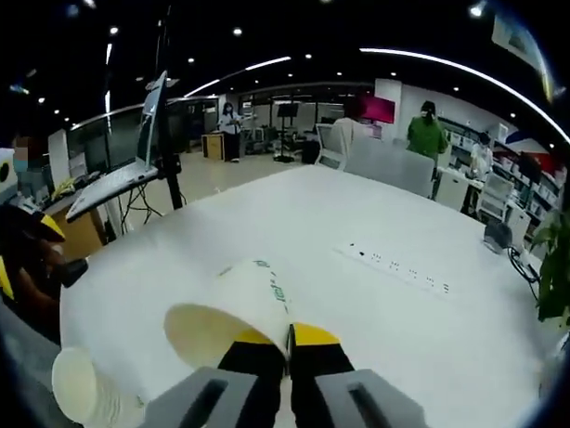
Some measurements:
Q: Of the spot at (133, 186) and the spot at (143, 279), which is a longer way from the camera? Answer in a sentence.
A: Of the pair the spot at (133, 186) and the spot at (143, 279), the one farther out is the spot at (133, 186).
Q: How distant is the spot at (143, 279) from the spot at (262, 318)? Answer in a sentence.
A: The spot at (262, 318) and the spot at (143, 279) sit about 33.7 centimeters from each other.
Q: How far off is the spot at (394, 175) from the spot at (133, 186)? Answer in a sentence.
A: As the crow flies, the spot at (133, 186) to the spot at (394, 175) is 99.2 centimeters.
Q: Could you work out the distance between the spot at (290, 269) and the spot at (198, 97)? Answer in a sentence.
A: The spot at (290, 269) and the spot at (198, 97) are 641.5 centimeters apart.
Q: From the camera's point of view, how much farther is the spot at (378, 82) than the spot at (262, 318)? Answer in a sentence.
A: The camera's distance to the spot at (378, 82) is greater than its distance to the spot at (262, 318) by 322.8 centimeters.
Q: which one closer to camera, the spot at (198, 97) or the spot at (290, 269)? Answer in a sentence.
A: Looking at the spot at (198, 97) and the spot at (290, 269), the camera sits closer to the spot at (290, 269).
